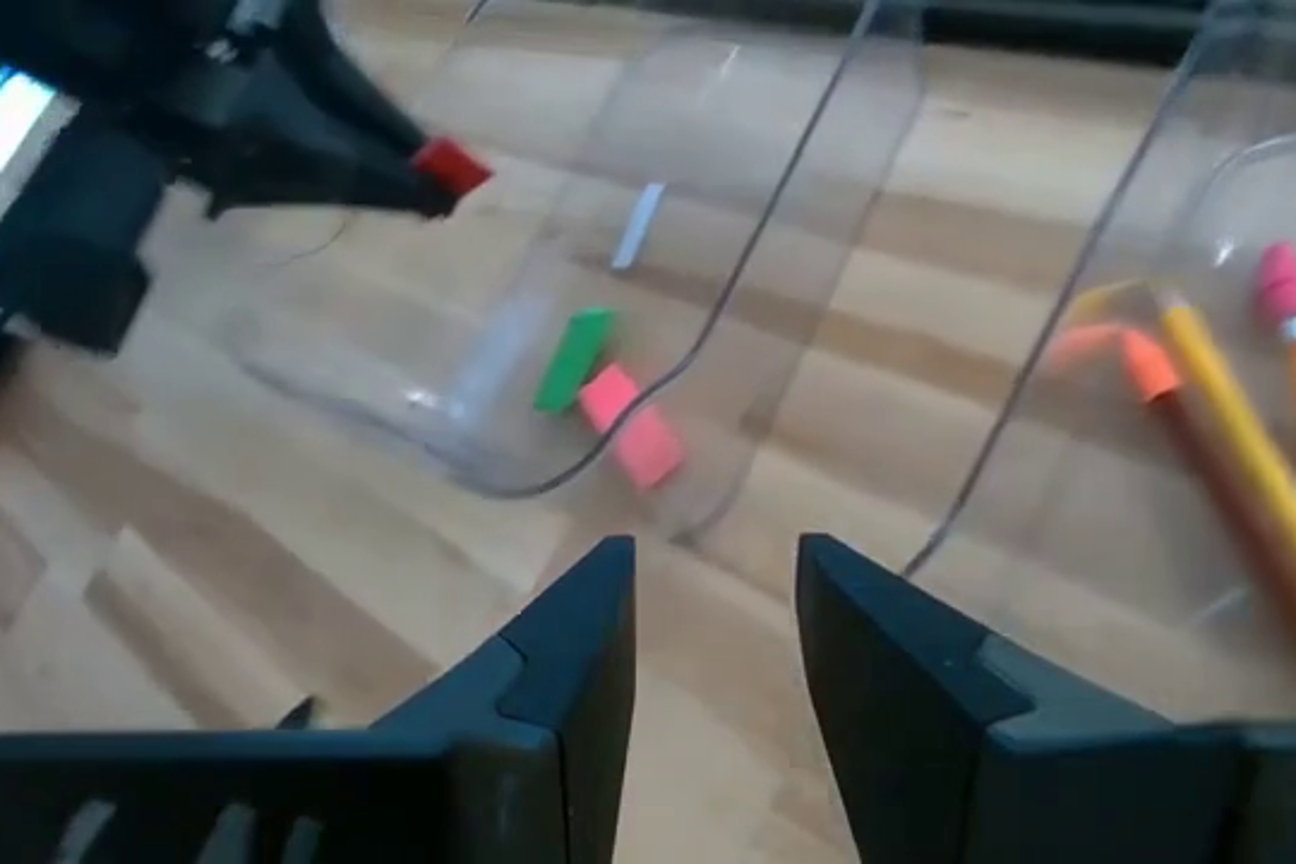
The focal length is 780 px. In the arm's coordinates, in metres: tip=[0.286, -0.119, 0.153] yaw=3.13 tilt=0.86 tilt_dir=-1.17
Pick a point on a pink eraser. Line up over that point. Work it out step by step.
Pink eraser: at (1285, 296)
Going straight down, the gripper lands at: (905, 685)
Offset right in the picture: about 0.126 m
Offset up in the picture: about 0.107 m
Picture right, in the arm's axes = (cos(yaw), sin(yaw)) = (cos(3.13), sin(3.13)) = (-1.000, 0.012)
Picture up, in the arm's axes = (-sin(yaw), cos(yaw)) = (-0.012, -1.000)
Move = offset right * picture right + offset up * picture up = 0.126 * (-1.000, 0.012) + 0.107 * (-0.012, -1.000) = (-0.127, -0.105) m
New position = tip + move = (0.286, -0.119) + (-0.127, -0.105) = (0.159, -0.224) m
Distance to move = sqrt((-0.127)^2 + (-0.105)^2) = 0.165 m
Lined up before the move (within 0.02 m)? 0.165 >= 0.02, so no
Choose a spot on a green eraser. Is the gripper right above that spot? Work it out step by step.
Green eraser: at (591, 325)
Going straight down, the gripper lands at: (905, 685)
Offset right in the picture: about -0.110 m
Offset up in the picture: about 0.151 m
Picture right, in the arm's axes = (cos(yaw), sin(yaw)) = (cos(3.13), sin(3.13)) = (-1.000, 0.012)
Picture up, in the arm's axes = (-sin(yaw), cos(yaw)) = (-0.012, -1.000)
Move = offset right * picture right + offset up * picture up = -0.110 * (-1.000, 0.012) + 0.151 * (-0.012, -1.000) = (0.108, -0.152) m
New position = tip + move = (0.286, -0.119) + (0.108, -0.152) = (0.394, -0.271) m
Distance to move = sqrt(0.108^2 + (-0.152)^2) = 0.186 m
Lined up (within 0.02 m)? 0.186 >= 0.02, so no
